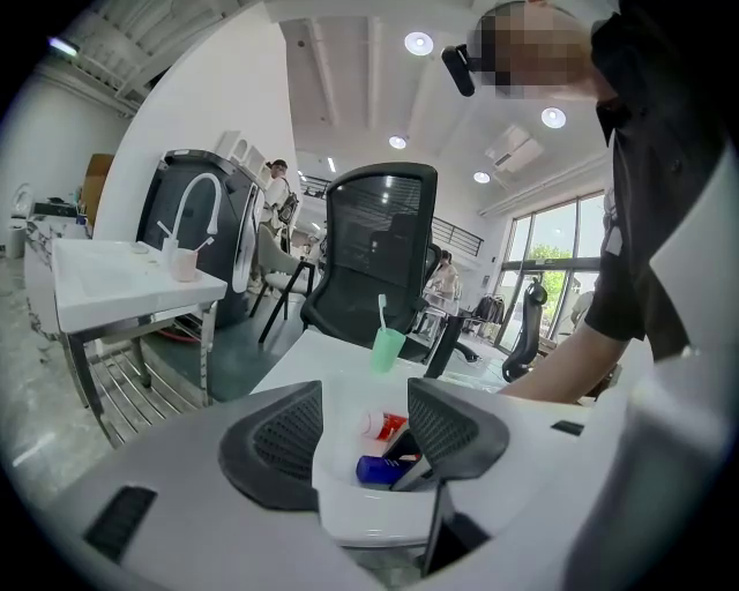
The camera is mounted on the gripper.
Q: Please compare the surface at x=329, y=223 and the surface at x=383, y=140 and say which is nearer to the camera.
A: The surface at x=329, y=223
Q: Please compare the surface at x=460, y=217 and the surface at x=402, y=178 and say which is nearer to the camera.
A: The surface at x=402, y=178
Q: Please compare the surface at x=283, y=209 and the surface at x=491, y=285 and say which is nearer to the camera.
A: The surface at x=283, y=209
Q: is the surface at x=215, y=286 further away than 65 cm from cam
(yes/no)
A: No
